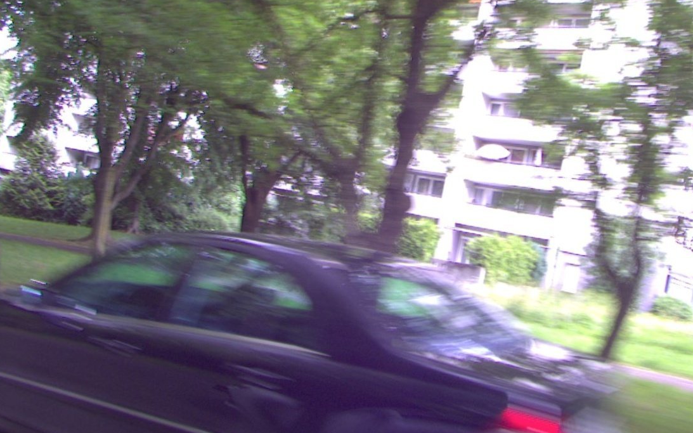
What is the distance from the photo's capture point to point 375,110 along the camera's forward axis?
655 cm

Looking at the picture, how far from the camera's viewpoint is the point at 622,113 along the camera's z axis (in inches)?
335

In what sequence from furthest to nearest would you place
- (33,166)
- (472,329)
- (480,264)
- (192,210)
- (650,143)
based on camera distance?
(33,166)
(192,210)
(480,264)
(650,143)
(472,329)

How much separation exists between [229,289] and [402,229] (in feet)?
5.35

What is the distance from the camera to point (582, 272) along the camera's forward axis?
89.9 ft

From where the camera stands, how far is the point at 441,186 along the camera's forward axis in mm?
39397

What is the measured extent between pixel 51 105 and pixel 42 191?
9.73 meters

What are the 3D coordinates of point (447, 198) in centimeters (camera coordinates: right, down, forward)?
(597, -105, 3658)

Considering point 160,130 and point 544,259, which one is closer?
point 160,130

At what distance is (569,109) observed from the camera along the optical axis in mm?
8299

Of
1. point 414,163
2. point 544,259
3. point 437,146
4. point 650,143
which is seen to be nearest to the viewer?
point 414,163

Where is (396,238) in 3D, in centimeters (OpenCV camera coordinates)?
(46, 19, 566)

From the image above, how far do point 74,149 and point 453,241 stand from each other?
33.0m

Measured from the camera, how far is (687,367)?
10.7 meters

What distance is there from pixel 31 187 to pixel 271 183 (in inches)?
982

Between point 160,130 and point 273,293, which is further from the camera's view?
point 160,130

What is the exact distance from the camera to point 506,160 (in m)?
37.7

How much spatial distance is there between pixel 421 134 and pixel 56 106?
29.8 meters

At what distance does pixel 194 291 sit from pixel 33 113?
96.1ft

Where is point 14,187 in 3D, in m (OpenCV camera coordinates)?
(-18.07, -1.47, 38.03)

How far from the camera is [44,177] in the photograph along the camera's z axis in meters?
38.7

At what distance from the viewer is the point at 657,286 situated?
30103 mm

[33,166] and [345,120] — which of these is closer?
[345,120]
